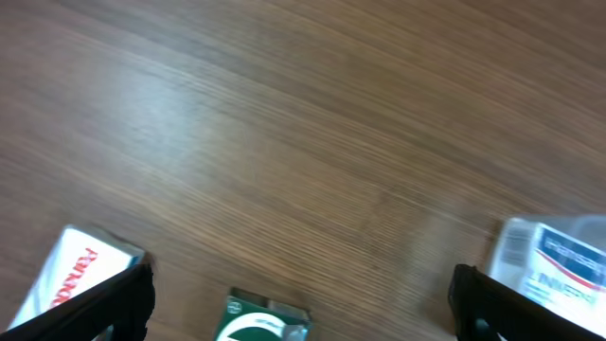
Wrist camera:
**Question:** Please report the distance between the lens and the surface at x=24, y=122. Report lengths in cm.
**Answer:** About 23.5 centimetres from the camera.

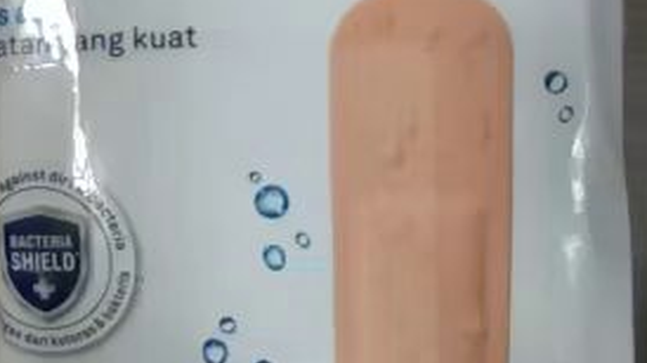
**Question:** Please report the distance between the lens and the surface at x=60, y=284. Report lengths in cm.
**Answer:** About 9.1 centimetres from the camera.

